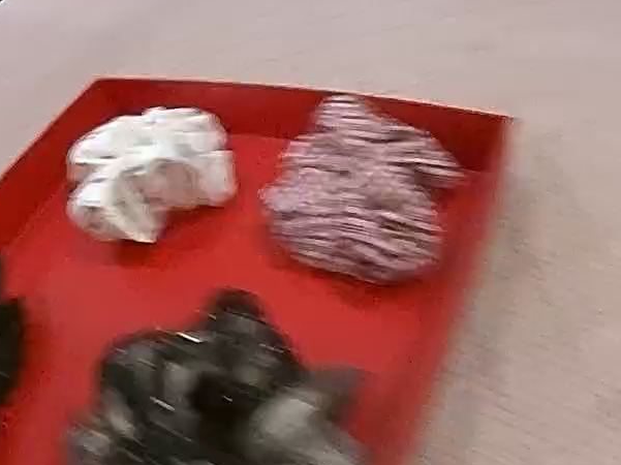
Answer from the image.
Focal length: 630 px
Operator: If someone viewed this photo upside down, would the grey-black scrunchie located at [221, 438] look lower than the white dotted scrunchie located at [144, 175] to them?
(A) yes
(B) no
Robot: (B)
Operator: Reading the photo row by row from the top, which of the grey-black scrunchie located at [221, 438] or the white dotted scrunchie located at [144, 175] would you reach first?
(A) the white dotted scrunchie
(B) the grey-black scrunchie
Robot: (A)
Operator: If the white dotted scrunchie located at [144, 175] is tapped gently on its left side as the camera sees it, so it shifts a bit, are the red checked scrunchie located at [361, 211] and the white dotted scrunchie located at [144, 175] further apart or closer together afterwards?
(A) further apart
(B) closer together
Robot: (B)
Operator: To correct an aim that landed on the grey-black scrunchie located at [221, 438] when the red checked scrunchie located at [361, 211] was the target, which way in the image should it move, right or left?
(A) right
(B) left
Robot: (A)
